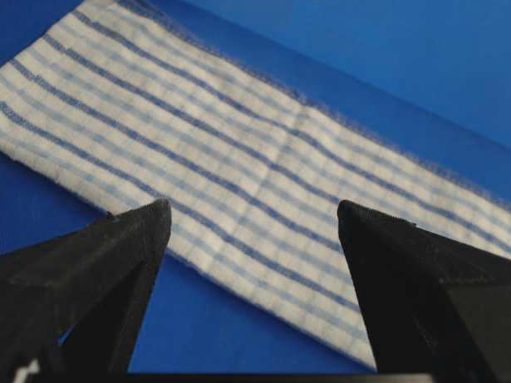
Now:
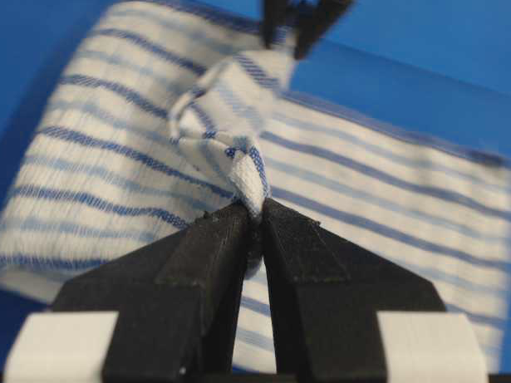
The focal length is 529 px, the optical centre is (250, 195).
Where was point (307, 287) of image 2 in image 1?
on the gripper
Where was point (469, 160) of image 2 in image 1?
out of view
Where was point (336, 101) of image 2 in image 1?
[462, 175]
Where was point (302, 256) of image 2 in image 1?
on the gripper
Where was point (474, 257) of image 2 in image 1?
out of view
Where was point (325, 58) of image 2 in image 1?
[454, 137]
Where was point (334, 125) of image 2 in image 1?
[461, 195]
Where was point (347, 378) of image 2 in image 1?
on the gripper
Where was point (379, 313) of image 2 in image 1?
on the gripper
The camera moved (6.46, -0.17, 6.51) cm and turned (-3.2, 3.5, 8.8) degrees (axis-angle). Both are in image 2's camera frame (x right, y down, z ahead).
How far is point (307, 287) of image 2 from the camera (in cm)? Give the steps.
In image 1: it moves with the camera, so can't triangulate
Depth ~ 9.0 cm
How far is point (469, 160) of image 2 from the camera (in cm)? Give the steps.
In image 1: out of view, so can't triangulate
Depth ~ 26.2 cm
